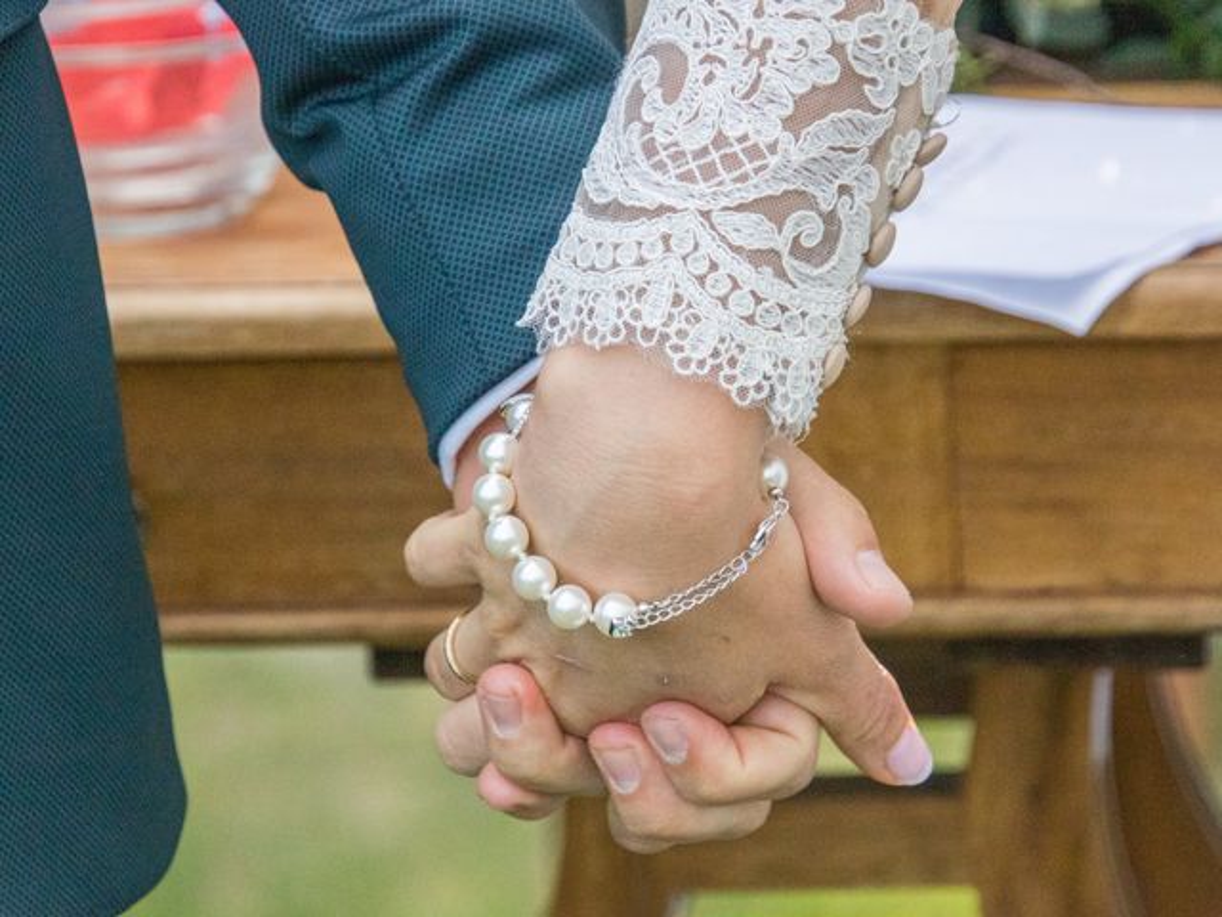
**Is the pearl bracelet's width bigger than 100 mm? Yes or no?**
No.

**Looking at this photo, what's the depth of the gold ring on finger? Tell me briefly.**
The distance from the camera to the gold ring on finger is 777 mm.

